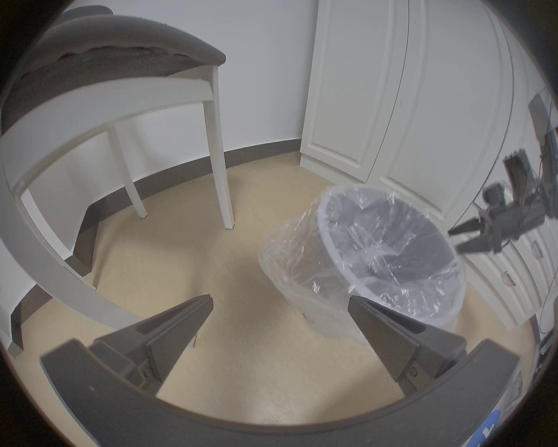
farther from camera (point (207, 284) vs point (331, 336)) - point (207, 284)
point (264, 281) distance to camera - 0.351 m
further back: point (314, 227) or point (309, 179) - point (309, 179)
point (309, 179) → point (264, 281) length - 0.567 m
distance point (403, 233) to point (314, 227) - 0.195 m
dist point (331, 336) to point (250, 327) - 0.174 m
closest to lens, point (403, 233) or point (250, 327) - point (403, 233)
